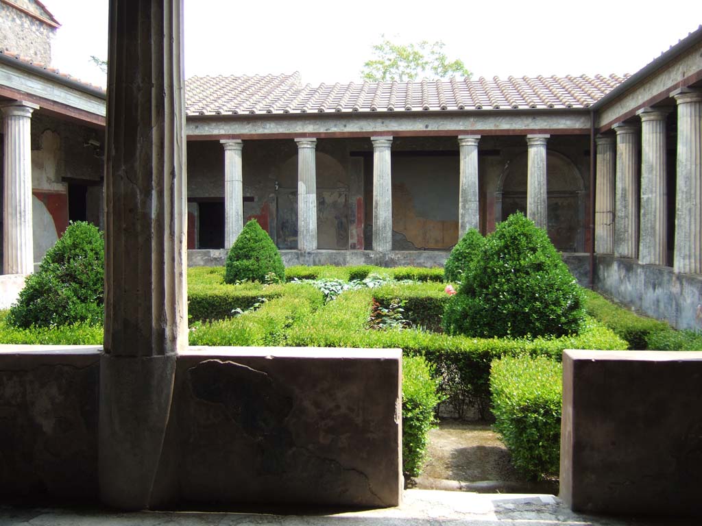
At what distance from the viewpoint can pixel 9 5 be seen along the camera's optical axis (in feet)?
54.4

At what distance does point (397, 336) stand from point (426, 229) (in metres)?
12.3

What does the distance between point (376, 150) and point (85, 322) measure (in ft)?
30.1

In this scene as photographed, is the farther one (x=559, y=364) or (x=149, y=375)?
(x=559, y=364)

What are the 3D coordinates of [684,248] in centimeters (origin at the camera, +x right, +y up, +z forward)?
(450, 19, 879)

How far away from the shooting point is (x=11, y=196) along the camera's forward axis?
10.2 metres

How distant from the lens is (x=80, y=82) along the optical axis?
11.6 meters

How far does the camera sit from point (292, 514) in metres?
2.49

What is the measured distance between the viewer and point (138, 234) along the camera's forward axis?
2557 mm

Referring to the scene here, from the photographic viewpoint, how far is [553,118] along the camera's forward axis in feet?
42.8

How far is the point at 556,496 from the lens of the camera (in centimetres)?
271

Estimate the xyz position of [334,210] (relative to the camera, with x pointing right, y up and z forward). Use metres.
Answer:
(-0.43, 1.39, 17.22)

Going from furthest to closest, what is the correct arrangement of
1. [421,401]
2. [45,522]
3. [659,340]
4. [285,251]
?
[285,251] → [659,340] → [421,401] → [45,522]

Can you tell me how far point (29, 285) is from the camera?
5.67 metres

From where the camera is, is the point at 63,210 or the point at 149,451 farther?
the point at 63,210

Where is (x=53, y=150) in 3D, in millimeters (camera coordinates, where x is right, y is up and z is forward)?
(-6306, 2393, 13820)

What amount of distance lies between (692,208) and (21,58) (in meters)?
10.0

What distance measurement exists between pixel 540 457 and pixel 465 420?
130cm

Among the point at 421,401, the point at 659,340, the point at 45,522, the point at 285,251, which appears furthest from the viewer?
the point at 285,251

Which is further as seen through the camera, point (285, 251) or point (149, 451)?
point (285, 251)

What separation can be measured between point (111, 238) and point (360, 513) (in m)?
1.46

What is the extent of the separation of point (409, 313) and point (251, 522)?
18.1 ft

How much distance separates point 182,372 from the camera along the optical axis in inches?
103
